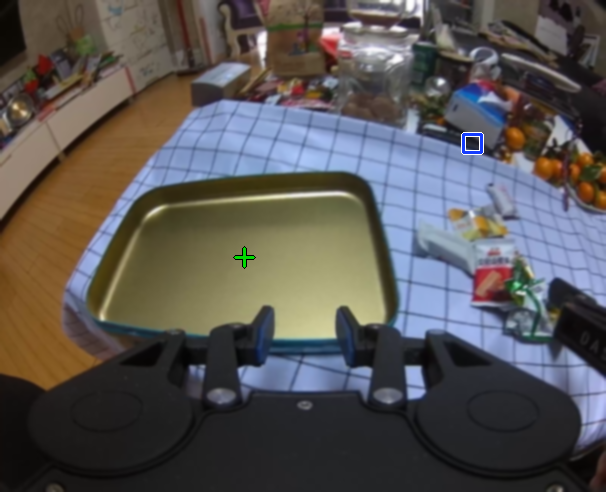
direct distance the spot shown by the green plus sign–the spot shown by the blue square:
395 mm
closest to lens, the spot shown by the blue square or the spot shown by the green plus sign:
the spot shown by the green plus sign
